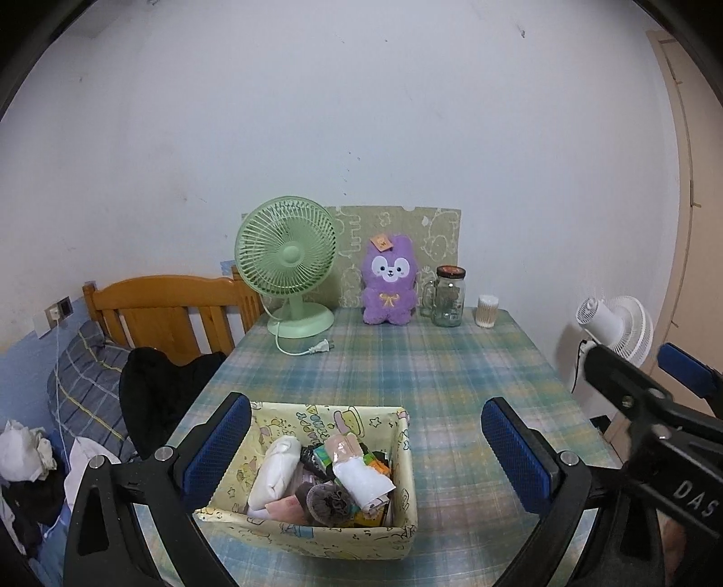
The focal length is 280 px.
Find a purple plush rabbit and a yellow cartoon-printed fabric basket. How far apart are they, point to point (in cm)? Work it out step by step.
Purple plush rabbit: pixel (390, 272), depth ≈ 65.9 cm
Yellow cartoon-printed fabric basket: pixel (382, 429), depth ≈ 30.6 cm
Difference in the image plane ≈ 24.1 cm
Depth difference = 65.9 - 30.6 = 35.3 cm
Distance = √(difference in the image plane² + depth difference²) = √(24.1² + 35.3²) = 42.7 cm
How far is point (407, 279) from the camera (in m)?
0.665
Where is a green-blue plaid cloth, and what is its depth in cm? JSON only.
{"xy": [443, 374], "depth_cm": 50.6}
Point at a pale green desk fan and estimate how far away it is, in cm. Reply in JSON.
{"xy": [287, 239], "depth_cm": 51.3}
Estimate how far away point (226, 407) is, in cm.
9.5
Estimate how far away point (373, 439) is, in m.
0.311
